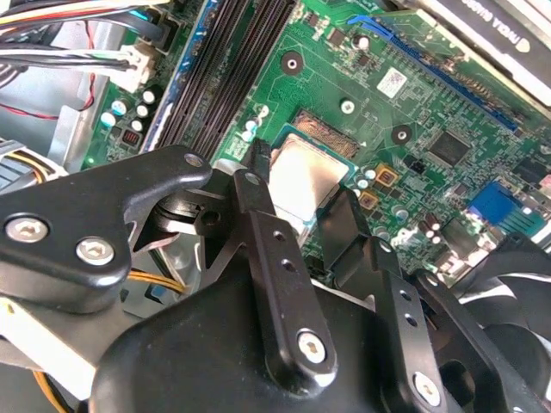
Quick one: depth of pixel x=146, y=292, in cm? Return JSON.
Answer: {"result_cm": 27.0}
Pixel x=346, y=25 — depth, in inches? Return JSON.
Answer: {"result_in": 6.7}
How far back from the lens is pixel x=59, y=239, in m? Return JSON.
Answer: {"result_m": 0.064}
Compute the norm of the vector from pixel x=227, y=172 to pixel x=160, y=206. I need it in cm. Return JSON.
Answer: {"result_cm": 2.9}
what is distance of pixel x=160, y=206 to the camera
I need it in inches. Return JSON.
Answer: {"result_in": 4.1}
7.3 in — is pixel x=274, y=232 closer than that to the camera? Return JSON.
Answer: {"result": true}
